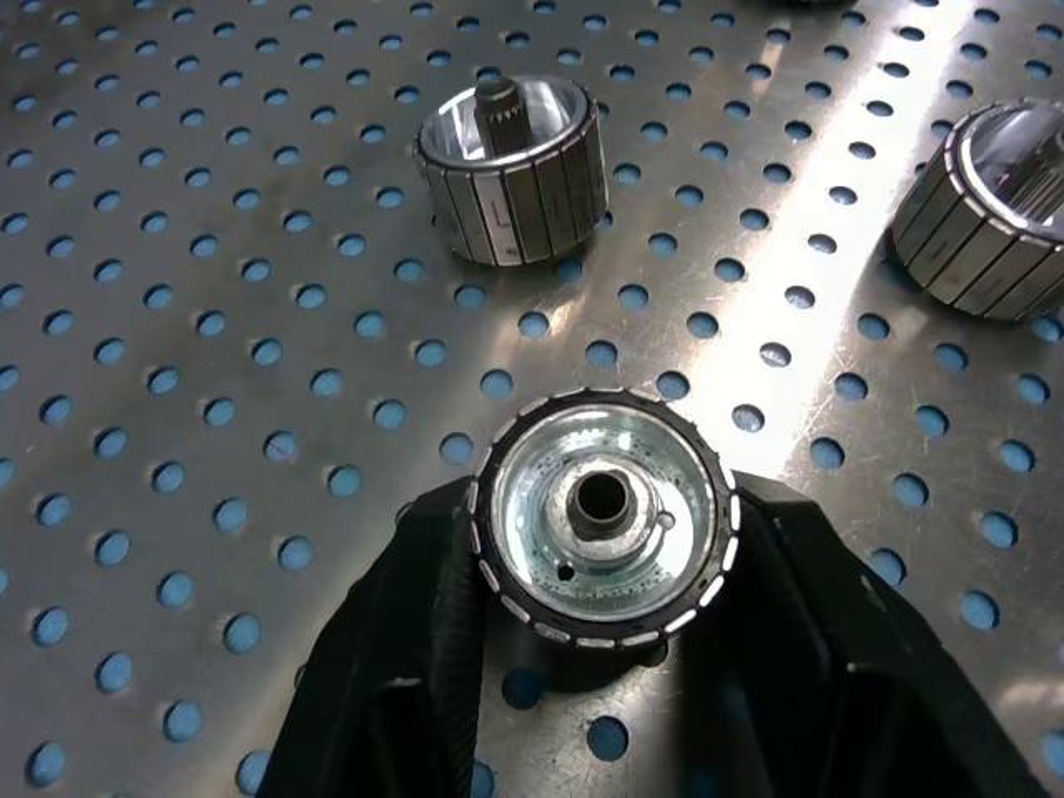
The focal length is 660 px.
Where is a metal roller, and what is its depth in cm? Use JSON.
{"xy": [507, 153], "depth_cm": 12.2}
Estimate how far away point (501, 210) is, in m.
0.128
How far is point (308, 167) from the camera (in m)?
0.158
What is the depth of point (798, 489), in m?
0.116
